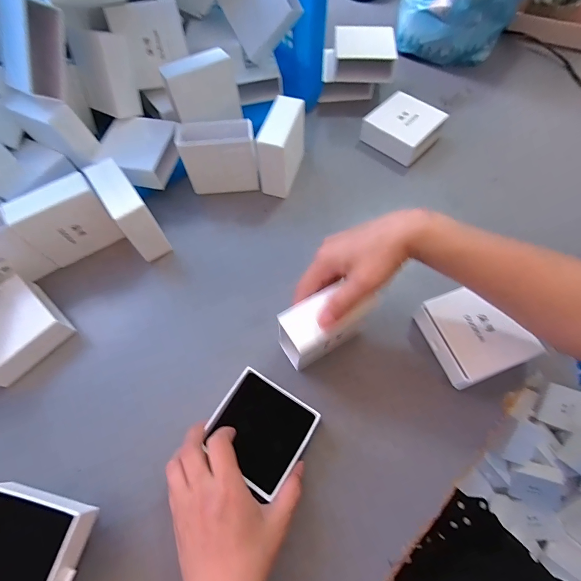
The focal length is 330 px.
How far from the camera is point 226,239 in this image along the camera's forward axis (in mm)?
455

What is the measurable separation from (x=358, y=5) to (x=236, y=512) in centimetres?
93.7

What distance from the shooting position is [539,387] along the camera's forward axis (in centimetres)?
80.6

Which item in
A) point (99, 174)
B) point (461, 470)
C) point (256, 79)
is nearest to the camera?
point (461, 470)

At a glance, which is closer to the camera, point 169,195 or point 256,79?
point 169,195

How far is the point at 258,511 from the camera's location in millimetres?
271

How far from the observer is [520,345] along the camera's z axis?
0.337 m

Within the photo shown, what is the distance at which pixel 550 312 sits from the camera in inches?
11.21

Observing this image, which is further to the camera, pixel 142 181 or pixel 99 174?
pixel 142 181

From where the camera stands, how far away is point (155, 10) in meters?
0.437

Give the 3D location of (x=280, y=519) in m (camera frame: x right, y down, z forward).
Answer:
(-0.008, 0.193, 0.281)

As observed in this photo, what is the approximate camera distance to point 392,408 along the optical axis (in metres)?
0.365

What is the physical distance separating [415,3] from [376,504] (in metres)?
0.755

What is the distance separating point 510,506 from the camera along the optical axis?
0.775 metres

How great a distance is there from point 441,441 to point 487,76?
2.466ft

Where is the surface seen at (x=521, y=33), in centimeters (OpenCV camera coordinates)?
(42.8, -47.7, 61.7)

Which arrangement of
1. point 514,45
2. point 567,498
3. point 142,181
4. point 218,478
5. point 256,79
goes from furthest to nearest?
point 567,498, point 514,45, point 256,79, point 142,181, point 218,478

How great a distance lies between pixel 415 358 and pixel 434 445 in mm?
90

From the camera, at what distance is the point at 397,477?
13.02 inches

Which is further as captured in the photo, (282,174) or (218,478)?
(282,174)

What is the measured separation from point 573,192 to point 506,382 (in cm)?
30.5

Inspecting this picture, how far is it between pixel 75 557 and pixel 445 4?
0.831 meters

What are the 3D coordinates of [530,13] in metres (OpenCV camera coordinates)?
(0.452, -0.520, 0.626)
